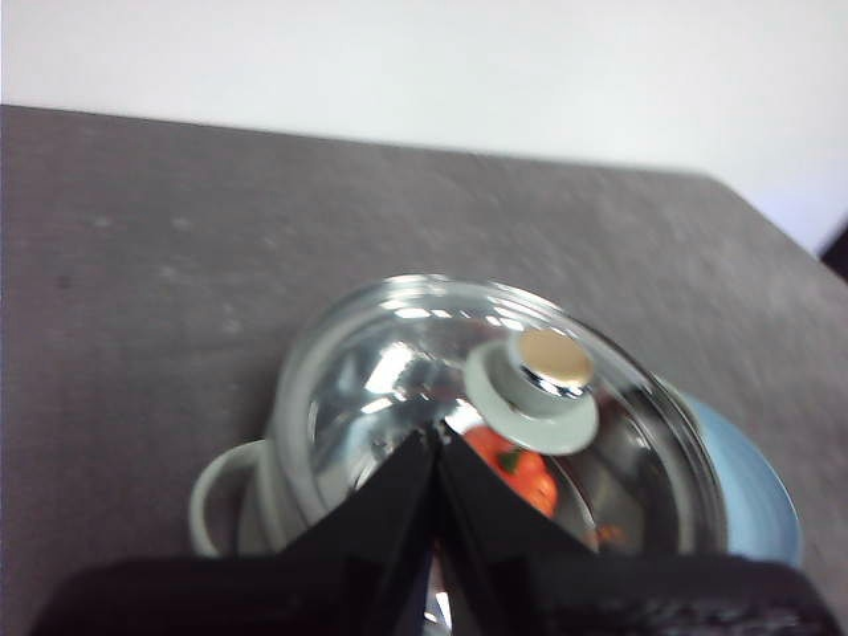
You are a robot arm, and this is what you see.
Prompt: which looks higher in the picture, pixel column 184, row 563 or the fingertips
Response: the fingertips

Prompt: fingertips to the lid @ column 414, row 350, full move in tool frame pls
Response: 1.3 centimeters to the left, then 7.9 centimeters down, then 23.3 centimeters forward

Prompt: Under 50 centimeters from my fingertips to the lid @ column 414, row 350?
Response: yes

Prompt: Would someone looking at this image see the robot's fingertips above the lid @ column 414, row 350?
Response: no

